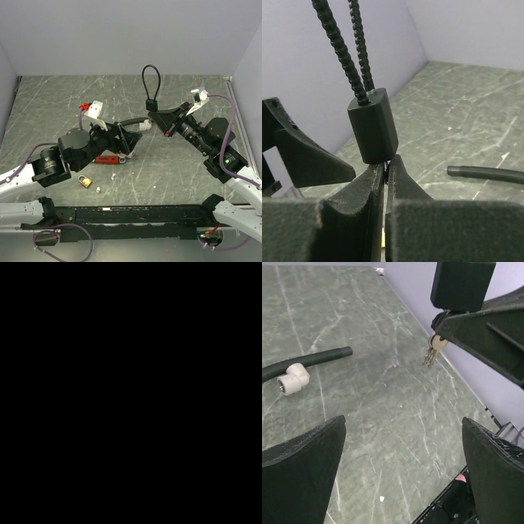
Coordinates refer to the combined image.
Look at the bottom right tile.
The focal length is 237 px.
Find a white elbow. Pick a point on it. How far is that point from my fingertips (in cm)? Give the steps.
Where the fingertips would meet: pixel (402, 422), depth ≈ 14.9 cm
White elbow: pixel (292, 379), depth ≈ 44.5 cm
Ahead = object depth - fingertip depth = 44.5 - 14.9 = 29.6 cm
Right of the fingertips ≈ -22.1 cm
Down from the fingertips ≈ -4.6 cm
Straight-line distance = sqrt(ahead^2 + right^2 + down^2) = sqrt(29.6^2 + (-22.1)^2 + (-4.6)^2) = 37.2 cm
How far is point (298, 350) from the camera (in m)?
0.521
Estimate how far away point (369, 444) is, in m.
0.492
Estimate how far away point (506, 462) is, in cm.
8.0
